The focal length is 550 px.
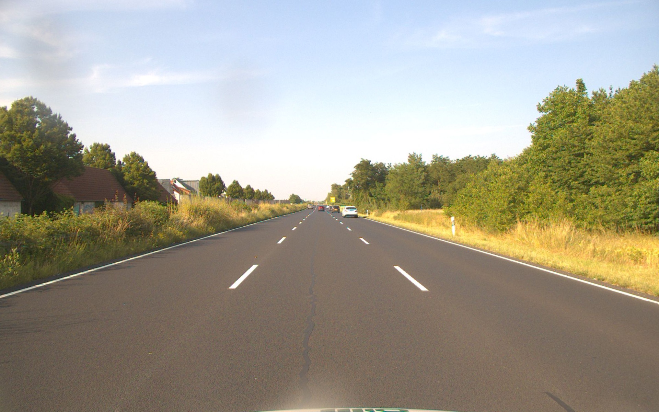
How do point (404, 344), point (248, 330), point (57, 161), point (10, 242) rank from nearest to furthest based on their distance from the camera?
point (404, 344) → point (248, 330) → point (10, 242) → point (57, 161)

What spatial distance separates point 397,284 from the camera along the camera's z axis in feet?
35.4

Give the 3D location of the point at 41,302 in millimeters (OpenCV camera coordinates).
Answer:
(-4519, 1466, 8519)

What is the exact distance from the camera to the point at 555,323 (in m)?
7.41

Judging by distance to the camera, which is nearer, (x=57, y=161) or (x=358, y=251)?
(x=358, y=251)

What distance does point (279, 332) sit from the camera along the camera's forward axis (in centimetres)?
669

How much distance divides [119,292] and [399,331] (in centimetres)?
545

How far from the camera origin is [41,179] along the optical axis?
50.5 m

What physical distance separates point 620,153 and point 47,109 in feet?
154

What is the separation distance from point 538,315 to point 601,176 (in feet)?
105

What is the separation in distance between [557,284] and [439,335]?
18.3 ft

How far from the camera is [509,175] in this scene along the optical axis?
35.1 m

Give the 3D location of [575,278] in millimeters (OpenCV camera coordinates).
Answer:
(5160, 1556, 11896)

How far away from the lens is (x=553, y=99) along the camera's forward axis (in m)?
42.8

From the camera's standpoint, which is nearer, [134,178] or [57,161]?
[57,161]

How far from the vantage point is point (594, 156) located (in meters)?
33.4

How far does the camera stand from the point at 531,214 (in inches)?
1194

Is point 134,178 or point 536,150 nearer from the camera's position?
point 536,150

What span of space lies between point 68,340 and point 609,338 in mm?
6243

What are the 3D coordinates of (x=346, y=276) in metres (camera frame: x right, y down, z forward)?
(0.26, 1.53, 12.13)

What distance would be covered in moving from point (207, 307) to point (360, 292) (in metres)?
2.80

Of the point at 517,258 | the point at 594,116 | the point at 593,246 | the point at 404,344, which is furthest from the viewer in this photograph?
the point at 594,116

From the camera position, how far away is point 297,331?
22.1 ft
